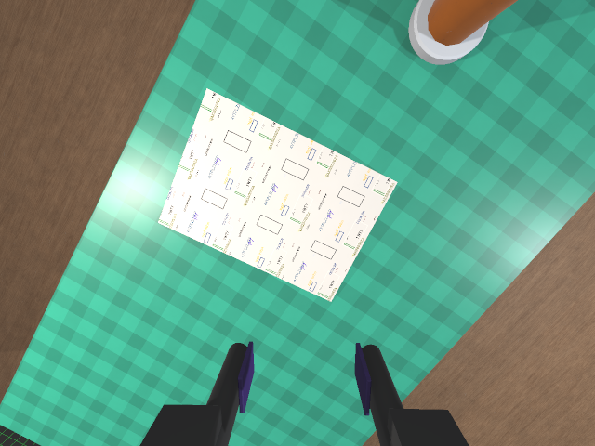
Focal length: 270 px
1. Compute the depth of the surface at x=78, y=85 in camera coordinates.
44.9 in
2. Compute the depth of the surface at x=55, y=177 in camera coordinates.
48.4 in
3. Compute the depth of the surface at x=219, y=37 in camera coordinates.
14.2 in
4. Compute the depth of the surface at x=85, y=165 in camera coordinates.
47.8 in
